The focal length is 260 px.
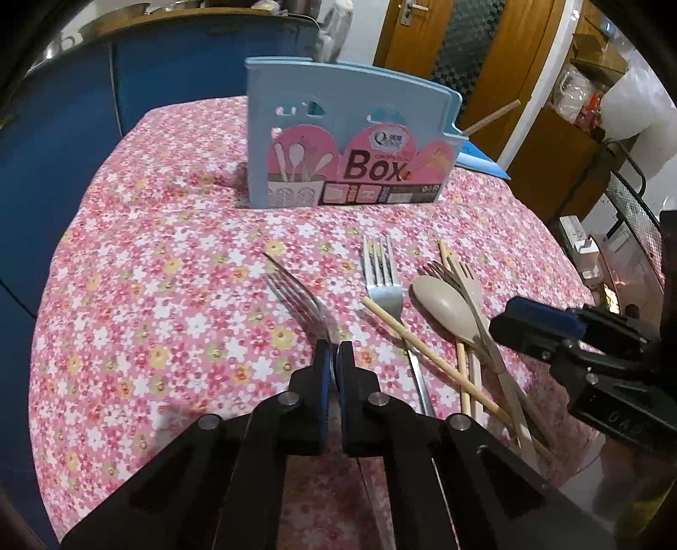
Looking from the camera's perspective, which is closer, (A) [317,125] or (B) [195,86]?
(A) [317,125]

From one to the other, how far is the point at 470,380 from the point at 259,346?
0.127 metres

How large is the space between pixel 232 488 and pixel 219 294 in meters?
0.116

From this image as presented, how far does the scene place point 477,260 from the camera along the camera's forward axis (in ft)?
0.663

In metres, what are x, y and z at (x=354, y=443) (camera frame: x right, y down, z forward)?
(0.005, 0.047, 0.065)

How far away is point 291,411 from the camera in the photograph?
2.97 inches

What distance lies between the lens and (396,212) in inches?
8.42

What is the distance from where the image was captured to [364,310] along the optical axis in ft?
0.503

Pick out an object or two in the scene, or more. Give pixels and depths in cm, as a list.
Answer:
- beige spoon (444, 309): 15.1 cm
- light blue utensil box (347, 139): 16.2 cm
- metal fork (296, 296): 15.0 cm

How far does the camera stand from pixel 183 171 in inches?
7.96

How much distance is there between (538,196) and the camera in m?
0.933

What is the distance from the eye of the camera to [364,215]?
0.665 ft

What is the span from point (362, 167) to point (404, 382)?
0.152m

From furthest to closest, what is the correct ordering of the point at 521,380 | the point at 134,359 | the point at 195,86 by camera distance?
the point at 195,86
the point at 521,380
the point at 134,359

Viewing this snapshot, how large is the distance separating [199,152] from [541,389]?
38.4 centimetres

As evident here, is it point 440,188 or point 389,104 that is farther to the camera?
point 440,188

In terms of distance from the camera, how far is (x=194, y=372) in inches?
4.45

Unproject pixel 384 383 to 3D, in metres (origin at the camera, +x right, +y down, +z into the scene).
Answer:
(0.025, 0.054, 0.130)
